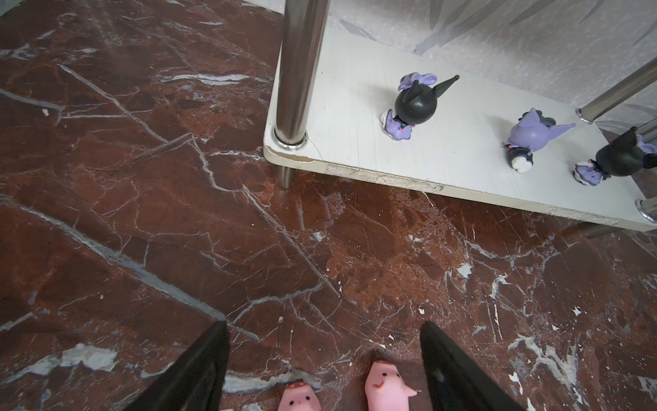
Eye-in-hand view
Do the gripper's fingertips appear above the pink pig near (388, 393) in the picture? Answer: Yes.
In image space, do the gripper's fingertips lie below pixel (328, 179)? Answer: Yes.
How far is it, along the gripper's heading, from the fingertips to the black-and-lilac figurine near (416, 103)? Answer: 5.8 inches.
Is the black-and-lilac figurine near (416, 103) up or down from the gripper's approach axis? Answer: Up.
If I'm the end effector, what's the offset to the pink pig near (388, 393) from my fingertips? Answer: Right: 1.8 inches, down: 4.1 inches, forward: 1.2 inches.
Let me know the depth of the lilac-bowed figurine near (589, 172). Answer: 10.7 inches.
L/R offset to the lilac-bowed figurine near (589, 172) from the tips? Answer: Right: 12.3 inches.
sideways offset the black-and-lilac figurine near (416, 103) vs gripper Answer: Right: 3.0 inches.
